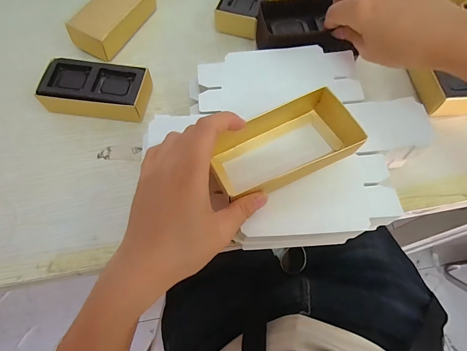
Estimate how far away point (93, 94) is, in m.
0.321
